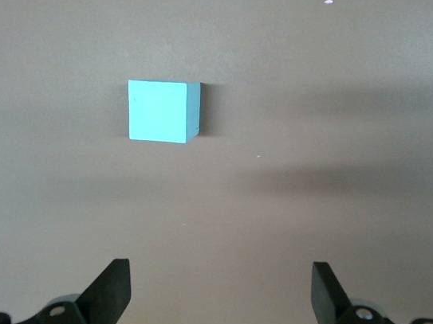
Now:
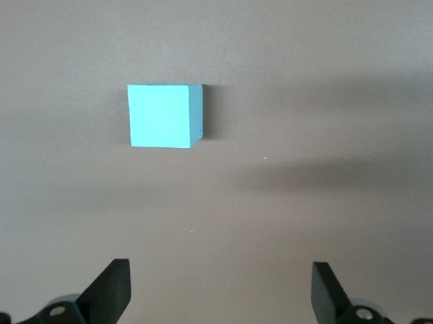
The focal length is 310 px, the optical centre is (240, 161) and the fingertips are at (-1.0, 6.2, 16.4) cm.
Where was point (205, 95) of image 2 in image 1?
[202, 94]
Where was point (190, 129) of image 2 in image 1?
[187, 125]
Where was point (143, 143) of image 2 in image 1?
[140, 137]
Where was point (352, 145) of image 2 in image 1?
[344, 148]
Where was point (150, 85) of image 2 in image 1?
[150, 81]
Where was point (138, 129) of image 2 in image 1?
[136, 123]
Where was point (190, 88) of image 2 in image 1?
[188, 86]
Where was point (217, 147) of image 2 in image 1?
[212, 144]
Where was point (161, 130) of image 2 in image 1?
[159, 125]
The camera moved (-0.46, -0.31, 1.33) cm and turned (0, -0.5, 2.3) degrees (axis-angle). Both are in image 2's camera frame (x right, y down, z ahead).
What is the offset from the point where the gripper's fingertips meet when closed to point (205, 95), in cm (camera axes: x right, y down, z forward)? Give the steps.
In image 1: (202, 94)
Lens distortion: small
With the camera's turn undone = (202, 94) rotated by (0, 0.5, -2.3) degrees = (202, 96)
Disparity in x = 202 − 205 = -3 px, too small to triangulate
Depth by eye ≈ 34.1 cm
Right of the camera = (x − centre x) × depth ÷ focal length = (205 − 240) × 34.1 ÷ 310 = -3.9 cm
Down from the camera = (y − centre y) × depth ÷ focal length = (95 − 161) × 34.1 ÷ 310 = -7.3 cm
From the fingertips = (right, down, depth) − fingertips = (-3.9, -7.3, 34.1) − (-1.0, 6.2, 16.4) = (-2.9, -13.5, 17.7) cm
Would closing now pinch that exact spot? no
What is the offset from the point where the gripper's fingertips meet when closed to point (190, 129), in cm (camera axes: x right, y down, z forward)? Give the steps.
In image 1: (187, 125)
Lens distortion: small
With the camera's turn undone = (187, 125) rotated by (0, 0.5, -2.3) degrees = (188, 127)
Disparity in x = 188 − 190 = -2 px, too small to triangulate
Depth by eye ≈ 29.6 cm
Right of the camera = (x − centre x) × depth ÷ focal length = (190 − 240) × 29.6 ÷ 310 = -4.8 cm
Down from the camera = (y − centre y) × depth ÷ focal length = (129 − 161) × 29.6 ÷ 310 = -3.1 cm
From the fingertips = (right, down, depth) − fingertips = (-4.8, -3.1, 29.6) − (-1.0, 6.2, 16.4) = (-3.8, -9.3, 13.2) cm
Would closing now pinch that exact spot? no
